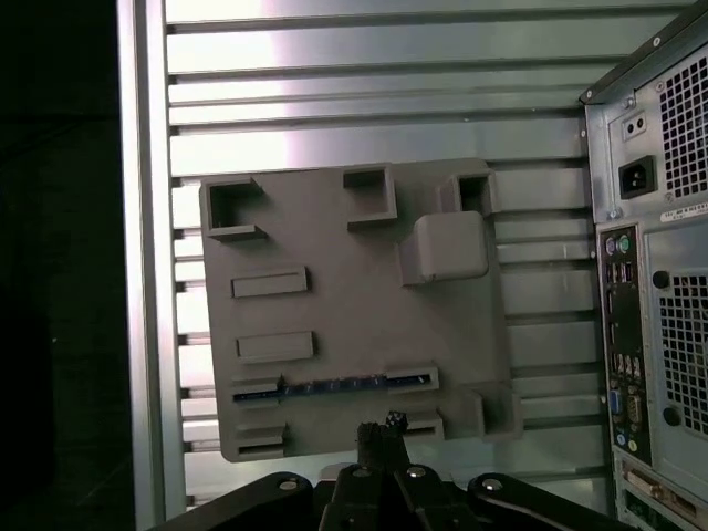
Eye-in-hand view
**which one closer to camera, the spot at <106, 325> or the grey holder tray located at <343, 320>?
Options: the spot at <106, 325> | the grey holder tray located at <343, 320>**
the grey holder tray located at <343, 320>

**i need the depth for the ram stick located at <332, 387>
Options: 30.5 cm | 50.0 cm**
30.5 cm

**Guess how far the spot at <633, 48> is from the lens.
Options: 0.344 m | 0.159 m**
0.344 m

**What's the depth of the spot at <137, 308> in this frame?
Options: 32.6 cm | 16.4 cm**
32.6 cm

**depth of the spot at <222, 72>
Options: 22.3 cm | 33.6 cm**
33.6 cm

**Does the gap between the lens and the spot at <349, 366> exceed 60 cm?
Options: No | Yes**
No

